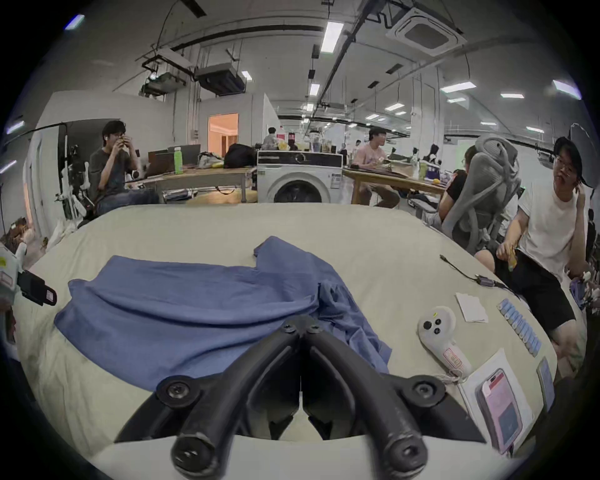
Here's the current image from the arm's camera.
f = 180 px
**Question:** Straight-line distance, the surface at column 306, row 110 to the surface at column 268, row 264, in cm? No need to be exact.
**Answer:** That's roughly 819 centimeters.

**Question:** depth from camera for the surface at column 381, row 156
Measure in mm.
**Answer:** 1909 millimeters.

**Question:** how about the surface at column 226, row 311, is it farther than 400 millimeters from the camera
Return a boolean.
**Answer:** False

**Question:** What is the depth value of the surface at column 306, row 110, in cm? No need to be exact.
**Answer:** That's 630 centimeters.

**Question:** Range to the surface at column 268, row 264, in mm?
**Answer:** Its depth is about 335 millimeters.

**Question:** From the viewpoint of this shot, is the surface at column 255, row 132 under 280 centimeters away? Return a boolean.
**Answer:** False

